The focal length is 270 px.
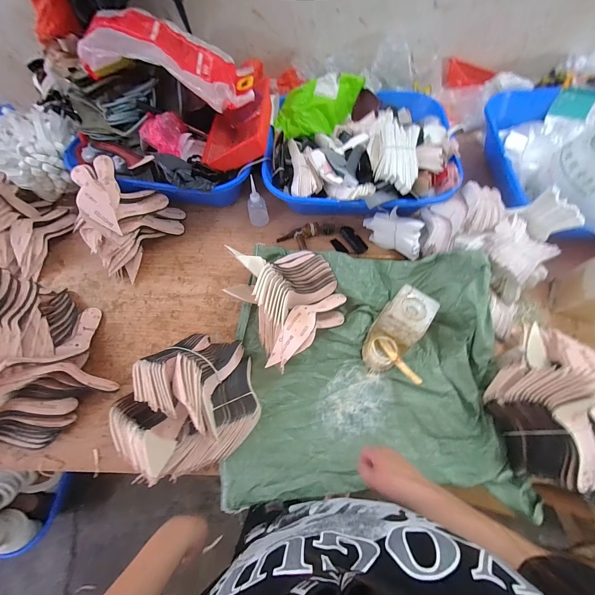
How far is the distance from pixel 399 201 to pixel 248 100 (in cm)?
56.4

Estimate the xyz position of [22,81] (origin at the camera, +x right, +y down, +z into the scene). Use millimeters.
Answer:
(-1031, -811, 1016)

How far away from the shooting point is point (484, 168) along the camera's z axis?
1.071 metres

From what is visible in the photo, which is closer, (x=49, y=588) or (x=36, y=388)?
(x=36, y=388)

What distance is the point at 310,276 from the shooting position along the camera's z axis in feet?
2.411

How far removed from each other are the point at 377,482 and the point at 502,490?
1.083 ft

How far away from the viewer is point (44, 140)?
820mm

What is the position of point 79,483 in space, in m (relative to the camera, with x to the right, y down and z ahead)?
(-0.918, 0.781, 1.164)

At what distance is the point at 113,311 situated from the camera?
80.5cm

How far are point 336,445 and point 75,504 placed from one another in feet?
4.048

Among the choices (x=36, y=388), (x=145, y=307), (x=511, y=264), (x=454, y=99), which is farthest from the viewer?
(x=454, y=99)

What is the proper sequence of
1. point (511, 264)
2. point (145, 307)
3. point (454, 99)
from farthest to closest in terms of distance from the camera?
point (454, 99)
point (145, 307)
point (511, 264)

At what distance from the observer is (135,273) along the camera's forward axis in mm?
839

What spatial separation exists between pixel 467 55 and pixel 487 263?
38.43 inches

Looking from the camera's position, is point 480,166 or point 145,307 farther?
point 480,166

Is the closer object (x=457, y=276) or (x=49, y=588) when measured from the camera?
(x=457, y=276)

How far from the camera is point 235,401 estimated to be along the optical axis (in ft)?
2.120

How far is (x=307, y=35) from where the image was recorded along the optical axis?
1.030 metres

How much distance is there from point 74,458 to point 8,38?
1351 millimetres

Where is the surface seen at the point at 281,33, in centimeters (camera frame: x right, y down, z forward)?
(-6.3, -100.6, 102.9)

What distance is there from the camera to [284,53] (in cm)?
107.6

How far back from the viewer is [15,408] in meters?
0.581

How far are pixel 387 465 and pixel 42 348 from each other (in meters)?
0.798
